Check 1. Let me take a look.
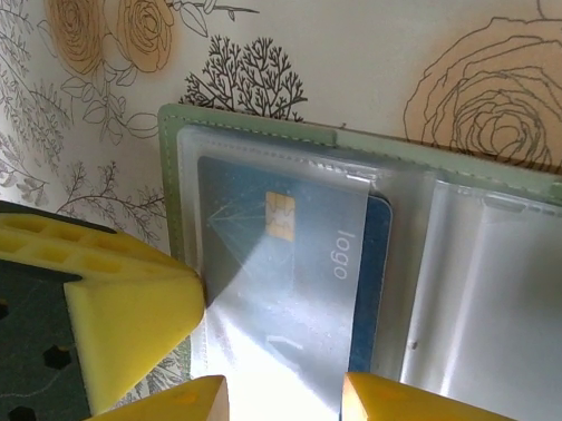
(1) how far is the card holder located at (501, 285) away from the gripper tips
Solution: around 0.049 meters
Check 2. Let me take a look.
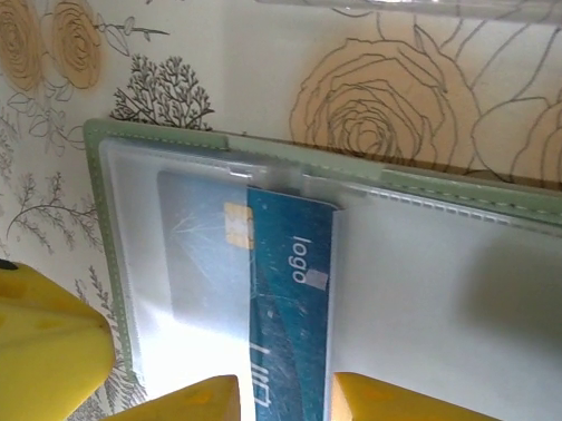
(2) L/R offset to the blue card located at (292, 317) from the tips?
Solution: 0.002 meters right
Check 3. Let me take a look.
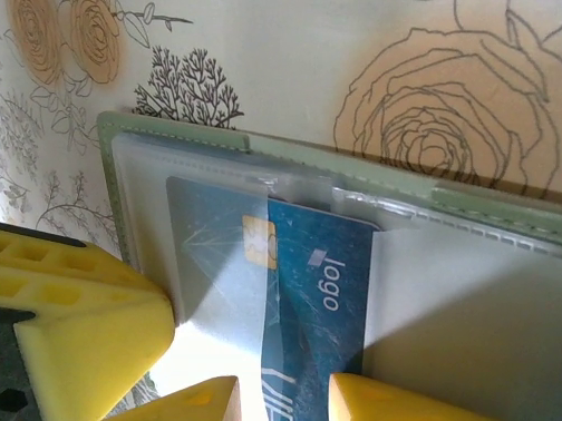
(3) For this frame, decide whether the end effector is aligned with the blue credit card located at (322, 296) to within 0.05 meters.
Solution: yes
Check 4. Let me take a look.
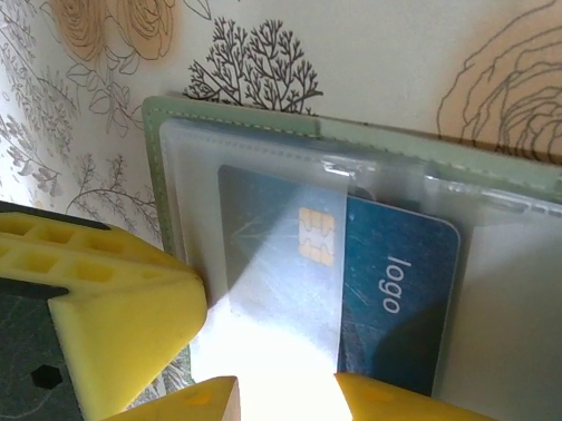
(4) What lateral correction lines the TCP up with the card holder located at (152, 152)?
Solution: 0.039 meters left
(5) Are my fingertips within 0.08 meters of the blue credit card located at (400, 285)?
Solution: yes
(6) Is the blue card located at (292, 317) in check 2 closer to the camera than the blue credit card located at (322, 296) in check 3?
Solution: no
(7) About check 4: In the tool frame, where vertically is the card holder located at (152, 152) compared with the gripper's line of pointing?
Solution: 0.037 meters up
